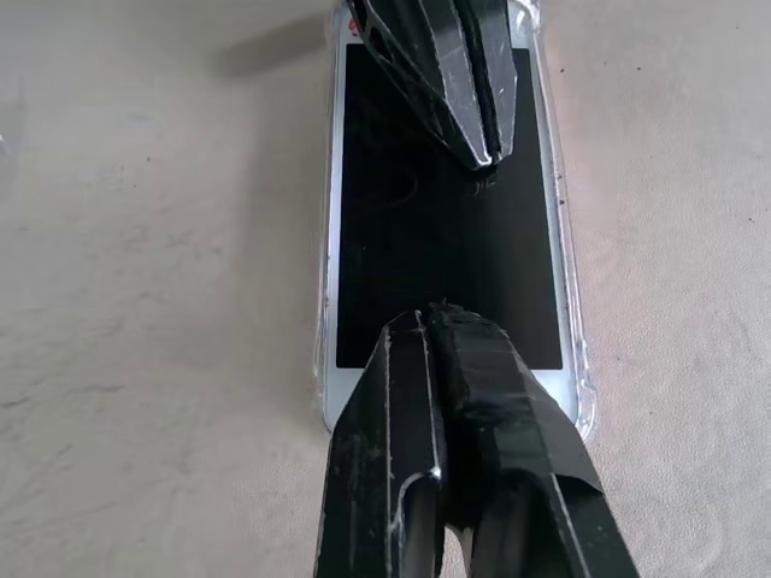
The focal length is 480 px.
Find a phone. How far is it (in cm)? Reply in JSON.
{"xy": [424, 231], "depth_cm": 11.7}
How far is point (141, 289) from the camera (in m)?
0.124
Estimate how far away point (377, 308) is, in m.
0.112
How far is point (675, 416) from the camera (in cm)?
10.4
